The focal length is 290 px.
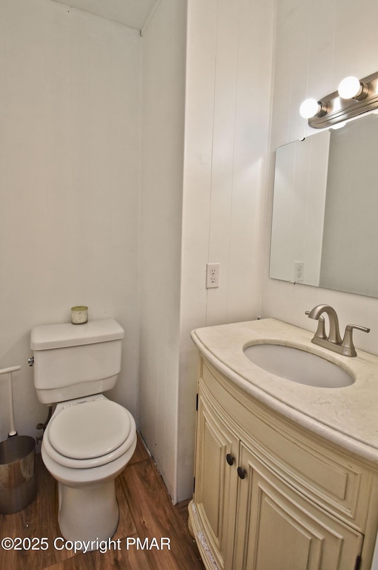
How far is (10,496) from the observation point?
135cm

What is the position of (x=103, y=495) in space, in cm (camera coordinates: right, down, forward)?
(-37, 90, 127)

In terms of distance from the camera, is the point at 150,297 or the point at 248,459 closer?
the point at 248,459

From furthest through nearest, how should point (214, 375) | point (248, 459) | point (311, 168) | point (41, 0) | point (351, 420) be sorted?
point (41, 0)
point (311, 168)
point (214, 375)
point (248, 459)
point (351, 420)

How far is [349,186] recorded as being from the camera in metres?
1.09

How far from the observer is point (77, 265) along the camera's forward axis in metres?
1.71

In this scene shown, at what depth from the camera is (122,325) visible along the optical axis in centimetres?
188

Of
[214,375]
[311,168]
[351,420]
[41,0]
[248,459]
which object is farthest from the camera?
[41,0]

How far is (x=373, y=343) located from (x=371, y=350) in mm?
26

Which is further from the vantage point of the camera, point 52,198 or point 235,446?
point 52,198

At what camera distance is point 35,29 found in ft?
4.84

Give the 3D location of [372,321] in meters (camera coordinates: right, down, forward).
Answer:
(0.63, 0.13, 1.02)

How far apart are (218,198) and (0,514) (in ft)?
5.82

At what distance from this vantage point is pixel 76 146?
1626 mm

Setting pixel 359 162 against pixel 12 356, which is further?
pixel 12 356

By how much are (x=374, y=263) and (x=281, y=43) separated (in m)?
1.12

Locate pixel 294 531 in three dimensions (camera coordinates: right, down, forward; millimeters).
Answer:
(249, 582, 694)

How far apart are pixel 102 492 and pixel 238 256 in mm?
1214

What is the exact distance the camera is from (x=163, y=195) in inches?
57.7

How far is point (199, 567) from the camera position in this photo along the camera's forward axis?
1155 mm

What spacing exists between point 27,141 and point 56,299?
0.84 metres

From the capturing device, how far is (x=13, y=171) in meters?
1.50

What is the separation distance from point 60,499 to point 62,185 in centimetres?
156
